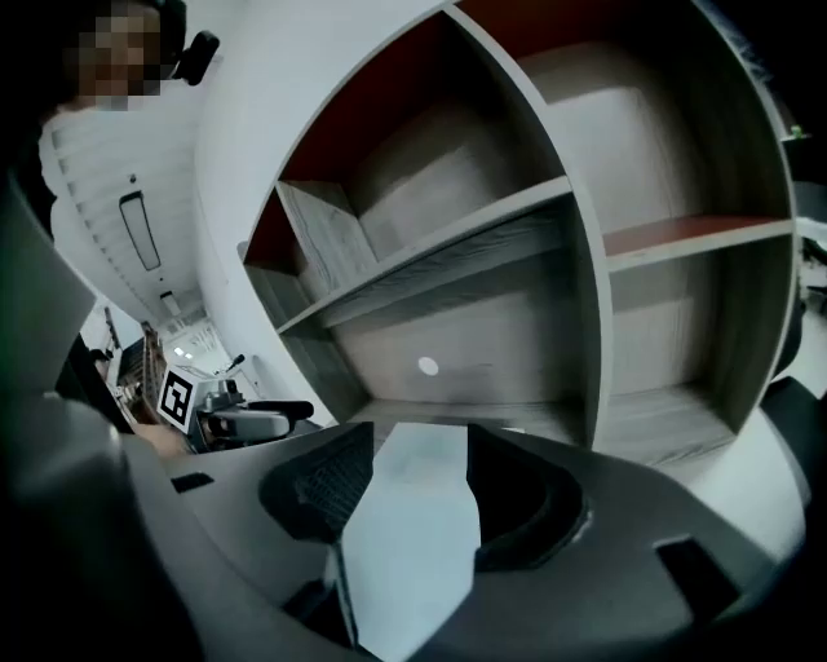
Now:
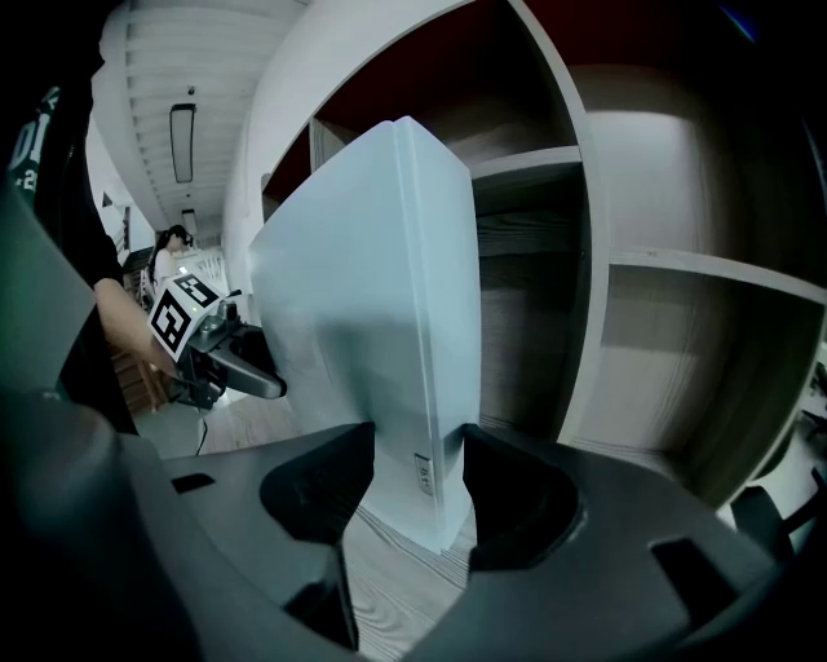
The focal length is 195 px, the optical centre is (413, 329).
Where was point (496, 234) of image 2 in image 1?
[492, 248]
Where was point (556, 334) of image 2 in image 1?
[568, 318]
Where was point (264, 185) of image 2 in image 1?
[243, 255]
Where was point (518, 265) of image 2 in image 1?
[519, 269]
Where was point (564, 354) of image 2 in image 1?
[579, 333]
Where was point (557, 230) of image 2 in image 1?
[547, 231]
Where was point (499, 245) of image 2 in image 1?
[496, 256]
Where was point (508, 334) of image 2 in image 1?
[526, 330]
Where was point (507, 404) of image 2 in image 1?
[541, 388]
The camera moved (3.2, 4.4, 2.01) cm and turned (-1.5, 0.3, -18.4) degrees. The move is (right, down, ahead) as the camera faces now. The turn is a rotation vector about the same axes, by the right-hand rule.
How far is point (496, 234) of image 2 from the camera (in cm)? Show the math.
Same point in image 1: (492, 248)
Lens distortion: too large to triangulate
Depth by eye ≈ 22.5 cm
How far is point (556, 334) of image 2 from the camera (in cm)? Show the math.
Same point in image 1: (568, 318)
Lens distortion: too large to triangulate
Depth by eye ≈ 23.0 cm
